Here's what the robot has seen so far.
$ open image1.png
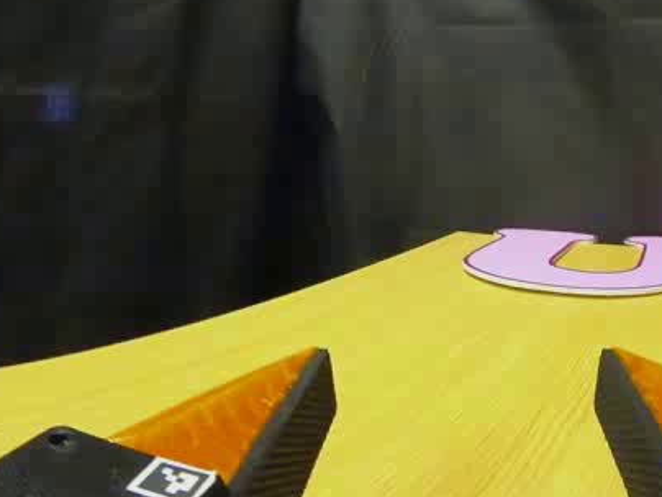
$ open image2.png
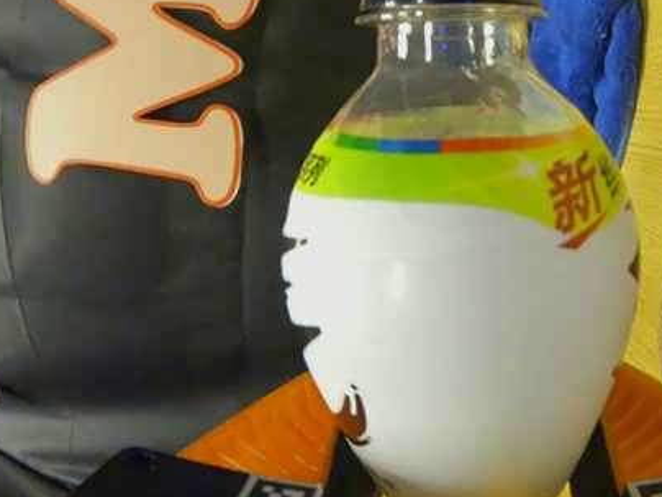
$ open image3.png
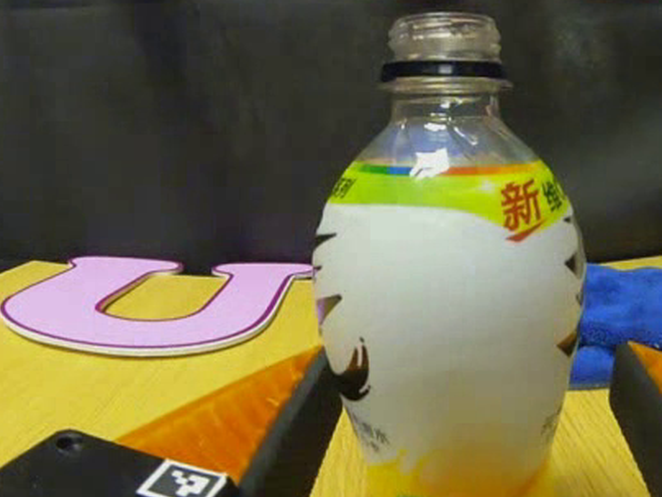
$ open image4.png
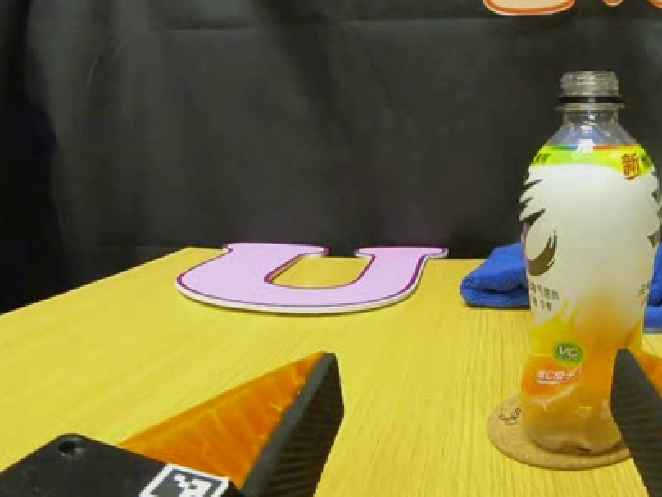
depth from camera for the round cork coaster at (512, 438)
10.9 inches

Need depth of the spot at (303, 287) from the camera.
24.1 inches

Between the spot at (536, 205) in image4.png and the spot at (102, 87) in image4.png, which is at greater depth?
the spot at (102, 87) in image4.png

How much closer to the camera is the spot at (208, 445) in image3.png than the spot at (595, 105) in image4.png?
3.8 inches

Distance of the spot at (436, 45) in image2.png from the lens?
3.3 inches

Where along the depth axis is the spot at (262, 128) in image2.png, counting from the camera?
24.5 inches

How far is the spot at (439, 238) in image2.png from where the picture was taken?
3.0 inches

